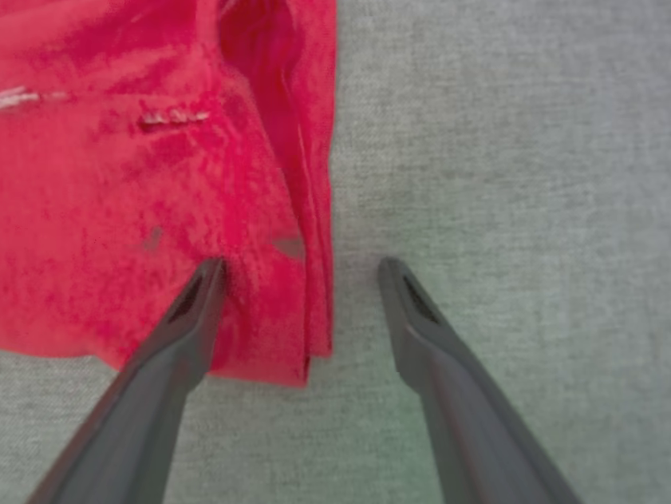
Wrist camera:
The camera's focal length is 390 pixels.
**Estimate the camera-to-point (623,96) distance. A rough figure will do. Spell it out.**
one hundred ten millimetres

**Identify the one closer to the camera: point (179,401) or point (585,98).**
point (179,401)

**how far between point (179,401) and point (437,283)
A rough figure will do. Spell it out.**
sixty-eight millimetres

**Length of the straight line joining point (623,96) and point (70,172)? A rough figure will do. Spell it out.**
one hundred forty-eight millimetres

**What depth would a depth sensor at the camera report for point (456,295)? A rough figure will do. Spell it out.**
one hundred six millimetres

